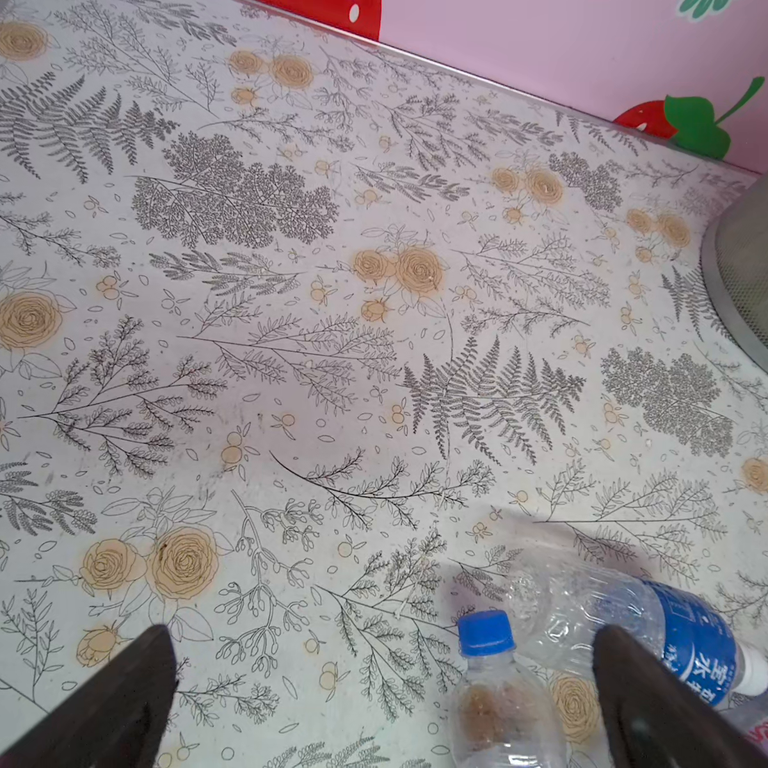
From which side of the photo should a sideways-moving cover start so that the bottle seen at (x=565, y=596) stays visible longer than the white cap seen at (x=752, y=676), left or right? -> right
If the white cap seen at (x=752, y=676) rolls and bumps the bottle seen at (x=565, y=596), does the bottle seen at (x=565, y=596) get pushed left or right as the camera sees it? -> left
